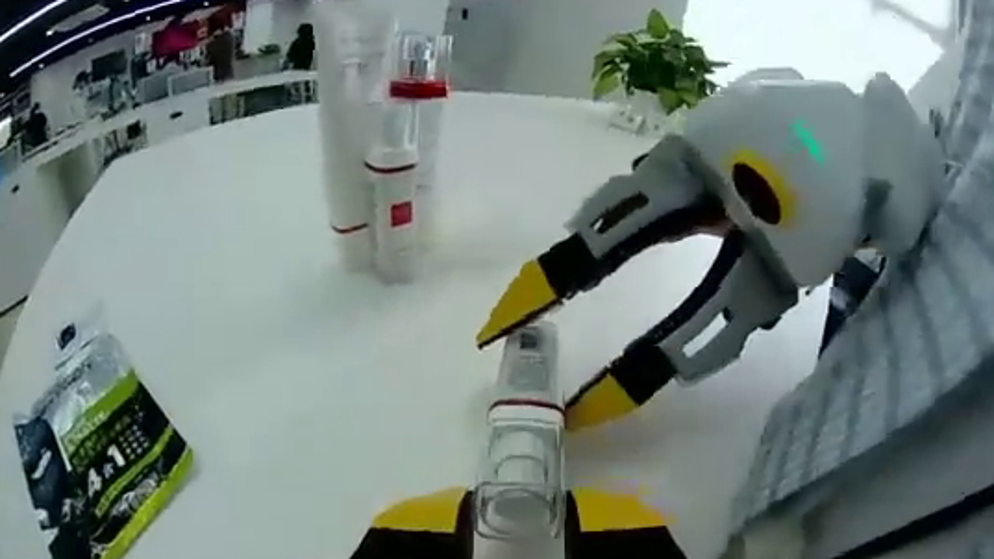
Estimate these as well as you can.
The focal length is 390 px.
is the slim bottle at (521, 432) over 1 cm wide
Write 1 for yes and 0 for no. 1
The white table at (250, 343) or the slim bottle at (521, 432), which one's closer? Pretty sure it's the slim bottle.
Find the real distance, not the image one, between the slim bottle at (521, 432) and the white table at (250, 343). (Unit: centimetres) 17.1 cm or so.
